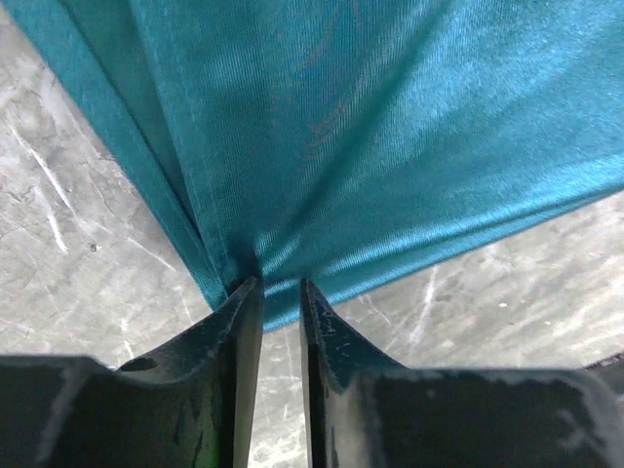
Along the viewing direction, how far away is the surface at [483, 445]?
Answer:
About 3.0 cm from the camera.
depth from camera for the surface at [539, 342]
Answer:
It's 24.8 cm away.
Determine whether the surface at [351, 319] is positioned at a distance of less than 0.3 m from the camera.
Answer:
yes
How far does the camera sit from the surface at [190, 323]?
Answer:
Estimated at 16.2 cm.
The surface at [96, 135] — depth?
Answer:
10.8 cm, roughly.
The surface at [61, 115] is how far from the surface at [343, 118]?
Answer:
~7.5 cm
